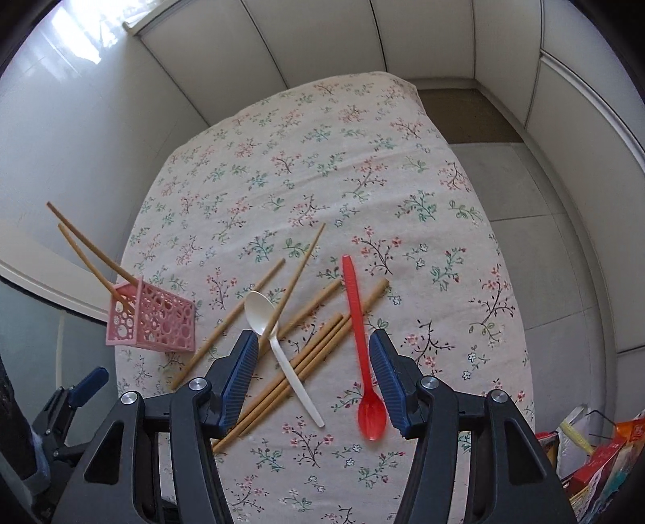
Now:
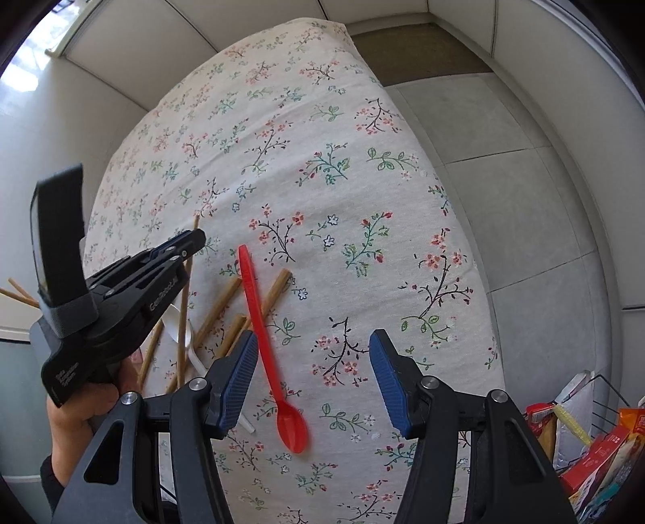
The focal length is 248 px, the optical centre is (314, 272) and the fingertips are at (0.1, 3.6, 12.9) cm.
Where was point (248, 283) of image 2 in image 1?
[351, 286]
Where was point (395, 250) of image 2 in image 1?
[467, 275]
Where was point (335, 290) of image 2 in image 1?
[423, 299]
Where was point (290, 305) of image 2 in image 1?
[385, 308]
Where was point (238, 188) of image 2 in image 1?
[341, 208]
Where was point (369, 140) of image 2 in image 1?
[450, 193]
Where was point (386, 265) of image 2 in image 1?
[461, 285]
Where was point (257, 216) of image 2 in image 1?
[359, 234]
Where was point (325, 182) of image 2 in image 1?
[419, 219]
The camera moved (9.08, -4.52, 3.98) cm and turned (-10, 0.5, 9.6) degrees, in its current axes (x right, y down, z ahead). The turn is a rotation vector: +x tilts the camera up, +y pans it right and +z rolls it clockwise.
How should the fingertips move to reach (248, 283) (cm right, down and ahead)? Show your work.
In image 1: (351, 286)
Lens distortion: small
With the camera's turn undone = (351, 286) rotated by (10, -0.5, -9.6) degrees = (347, 237)
Shift in x = 347 - 248 = 99 px
Pixels from centre = 347 - 314 = 33 px
Depth = (focal length * move right - pixels from centre * move ahead) / shift = (248 * 9.08 - 33 * 3.98) / 99 = (2251.84 - 131.34) / 99 = 2120.5 / 99 = 21.4 cm
Right of the camera ~ -5.9 cm
Down from the camera ~ 1.0 cm
From the fingertips = (right, down, depth) - fingertips = (-5.9, 1.0, 21.4) - (0.1, 3.6, 12.9) = (-6.0, -2.6, 8.5) cm
Between the fingers? no
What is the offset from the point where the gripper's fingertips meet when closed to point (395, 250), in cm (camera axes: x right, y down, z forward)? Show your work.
In image 1: (467, 275)
Lens distortion: too large to triangulate
Depth by eye ~ 17.8 cm
Right of the camera ~ 6.0 cm
Down from the camera ~ -1.6 cm
From the fingertips = (right, down, depth) - fingertips = (6.0, -1.6, 17.8) - (0.1, 3.6, 12.9) = (5.9, -5.2, 4.9) cm
Between the fingers? no
